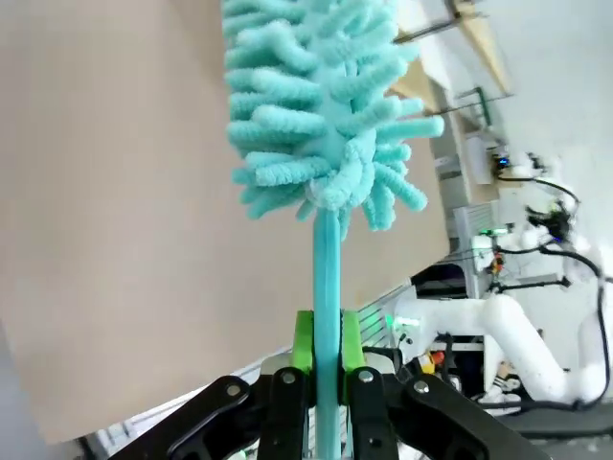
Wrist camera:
1. Is the point at (x=458, y=359) less than 360 cm from the camera?
[A] No
[B] Yes
B
2. Tell me how far it is between the point at (x=462, y=225) and the point at (x=98, y=94).
[A] 820 cm
[B] 211 cm
[C] 107 cm
[D] 416 cm
B
3. Of the point at (x=462, y=225) and the point at (x=98, y=94), which one is farther from the camera?
[A] the point at (x=98, y=94)
[B] the point at (x=462, y=225)
B
4. is the point at (x=528, y=304) nearer to camera compared to the point at (x=261, y=286)
[A] No
[B] Yes
A
5. Please report the distance between the lens and the point at (x=518, y=142).
[A] 145 cm
[B] 318 cm
[C] 66 cm
B
6. the camera and the point at (x=325, y=116) less than 20 cm apart?
[A] Yes
[B] No
A
7. What is the true 3D distance from the point at (x=518, y=142) to the point at (x=458, y=359)?
[A] 524 cm
[B] 53 cm
[C] 245 cm
[D] 114 cm
C
